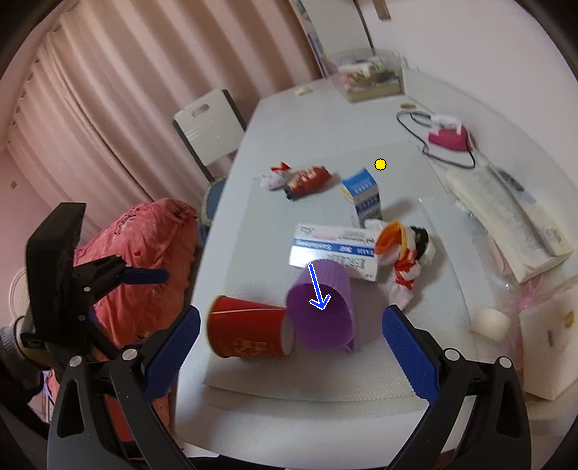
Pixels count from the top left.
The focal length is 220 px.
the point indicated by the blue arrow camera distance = 0.22 meters
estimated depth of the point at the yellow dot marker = 0.35 meters
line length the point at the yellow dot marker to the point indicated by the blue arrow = 0.28 meters
